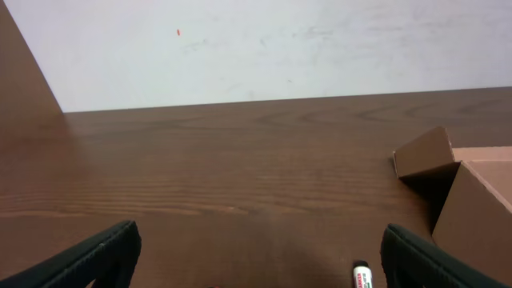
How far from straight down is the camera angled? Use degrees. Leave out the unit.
57
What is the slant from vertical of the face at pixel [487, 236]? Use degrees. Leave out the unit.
0
